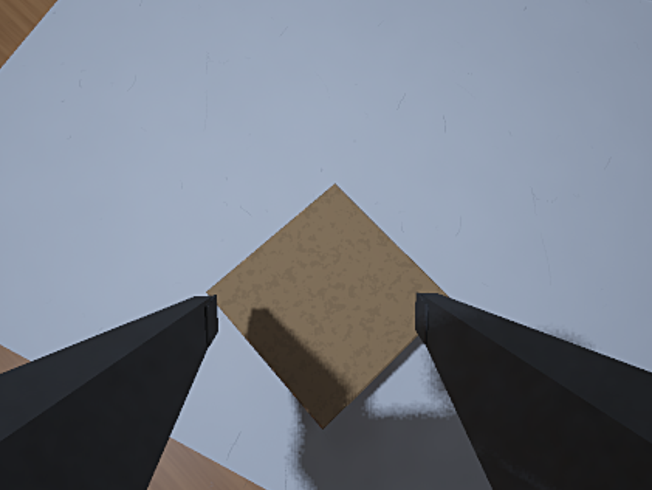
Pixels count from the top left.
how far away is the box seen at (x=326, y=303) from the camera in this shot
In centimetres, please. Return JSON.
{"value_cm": 19.9}
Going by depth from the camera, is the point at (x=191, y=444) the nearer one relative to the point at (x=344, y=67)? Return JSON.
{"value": true}
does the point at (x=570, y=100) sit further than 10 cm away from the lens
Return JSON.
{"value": true}
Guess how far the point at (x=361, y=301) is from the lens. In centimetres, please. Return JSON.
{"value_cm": 20.0}
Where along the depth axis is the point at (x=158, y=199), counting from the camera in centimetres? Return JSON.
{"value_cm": 24.7}
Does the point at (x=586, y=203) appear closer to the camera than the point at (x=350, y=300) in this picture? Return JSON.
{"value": false}
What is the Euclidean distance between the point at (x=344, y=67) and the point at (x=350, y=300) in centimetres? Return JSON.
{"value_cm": 16.0}
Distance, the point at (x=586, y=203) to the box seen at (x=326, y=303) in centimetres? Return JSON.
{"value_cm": 17.1}
